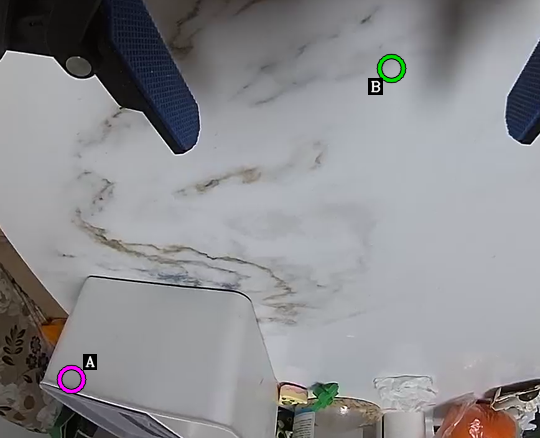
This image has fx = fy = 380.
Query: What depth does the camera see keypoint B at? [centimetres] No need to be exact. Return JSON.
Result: {"estimate_cm": 14}
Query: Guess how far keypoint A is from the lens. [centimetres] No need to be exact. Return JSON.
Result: {"estimate_cm": 24}
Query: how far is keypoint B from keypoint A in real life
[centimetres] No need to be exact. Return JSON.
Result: {"estimate_cm": 28}
